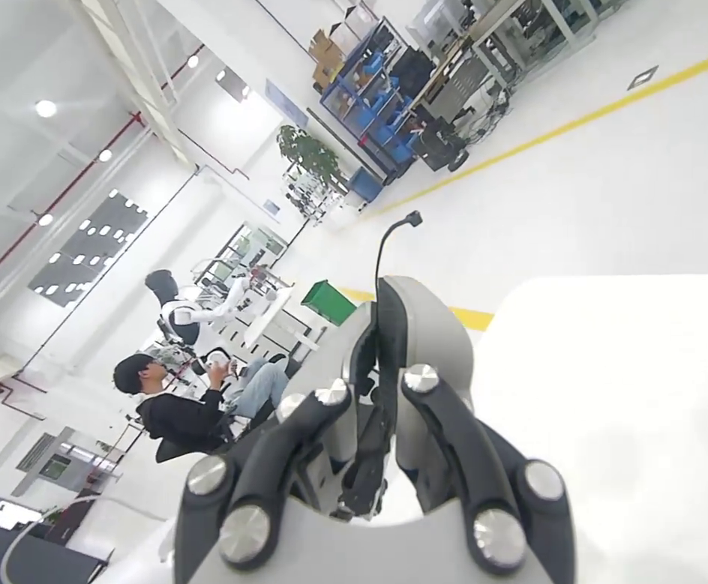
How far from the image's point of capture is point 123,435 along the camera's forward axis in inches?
215.49

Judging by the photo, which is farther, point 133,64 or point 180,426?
point 133,64

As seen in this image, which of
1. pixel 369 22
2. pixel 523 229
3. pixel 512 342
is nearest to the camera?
pixel 512 342

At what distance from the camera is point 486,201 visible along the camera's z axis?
234.7cm

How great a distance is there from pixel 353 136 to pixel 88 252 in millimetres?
4812

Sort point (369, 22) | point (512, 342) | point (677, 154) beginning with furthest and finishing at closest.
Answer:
point (369, 22) > point (677, 154) > point (512, 342)

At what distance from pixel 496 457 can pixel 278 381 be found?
228.0cm

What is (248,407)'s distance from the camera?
82.75 inches

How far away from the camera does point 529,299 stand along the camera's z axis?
1.561 ft

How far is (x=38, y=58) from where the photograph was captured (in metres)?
4.303

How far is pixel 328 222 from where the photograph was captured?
19.988ft

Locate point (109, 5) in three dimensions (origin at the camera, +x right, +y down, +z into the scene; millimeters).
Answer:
(-2893, -3409, 4259)

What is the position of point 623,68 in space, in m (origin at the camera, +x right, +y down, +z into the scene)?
(1.663, -1.371, 1.974)

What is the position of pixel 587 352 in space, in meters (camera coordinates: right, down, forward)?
(0.263, 0.068, 0.355)

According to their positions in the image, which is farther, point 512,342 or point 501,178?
point 501,178

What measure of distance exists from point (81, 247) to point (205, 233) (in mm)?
1869

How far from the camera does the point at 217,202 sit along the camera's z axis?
255.05 inches

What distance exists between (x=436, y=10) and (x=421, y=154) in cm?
140.4

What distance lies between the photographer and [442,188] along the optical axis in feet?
10.786

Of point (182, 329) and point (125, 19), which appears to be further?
point (125, 19)

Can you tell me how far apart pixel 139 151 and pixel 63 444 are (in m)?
4.899

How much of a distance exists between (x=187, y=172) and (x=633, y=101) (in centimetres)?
667.5

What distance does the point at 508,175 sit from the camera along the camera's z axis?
7.648 ft
